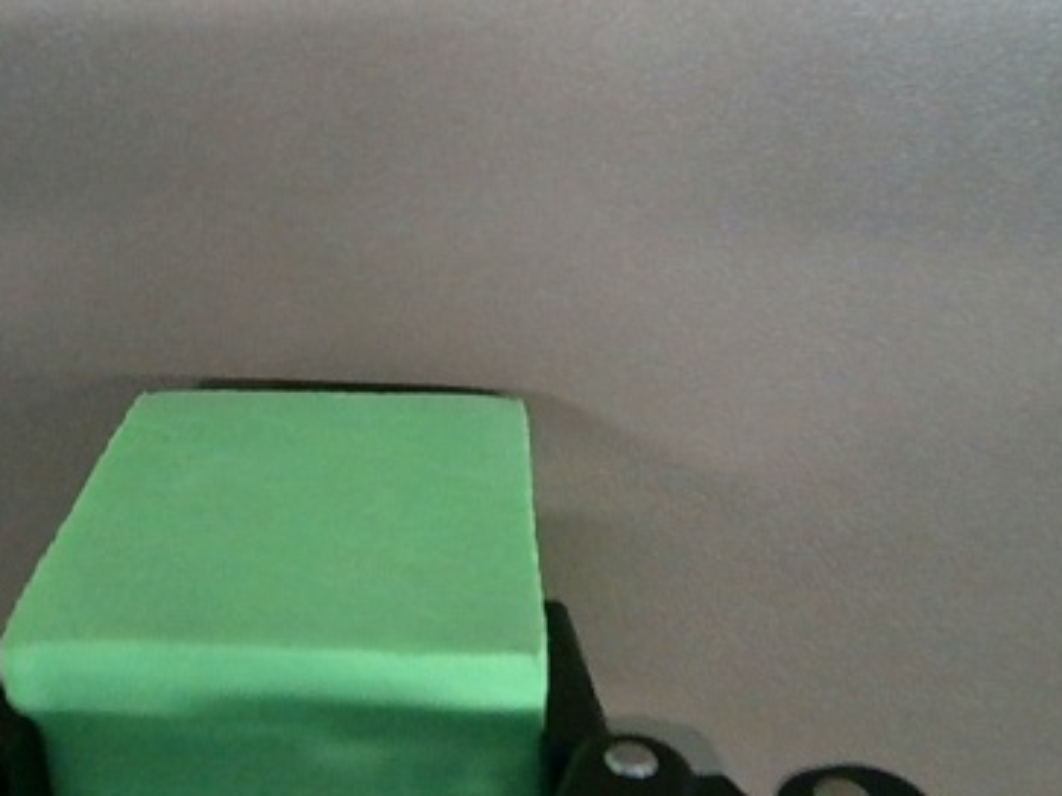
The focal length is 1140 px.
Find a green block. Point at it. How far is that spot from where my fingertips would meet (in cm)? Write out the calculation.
Where the fingertips would meet: pixel (310, 648), depth ~ 16.4 cm
Green block: pixel (276, 639), depth ~ 11.9 cm
Forward = object depth - fingertip depth = 11.9 - 16.4 = -4.5 cm
Right of the fingertips ~ -0.1 cm
Down from the fingertips ~ -1.7 cm
Total distance = sqrt(forward**2 + right**2 + down**2) = sqrt((-4.5)**2 + (-0.1)**2 + (-1.7)**2) = 4.8 cm
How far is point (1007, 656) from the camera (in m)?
0.177
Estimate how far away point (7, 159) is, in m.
0.180
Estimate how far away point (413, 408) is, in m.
0.168
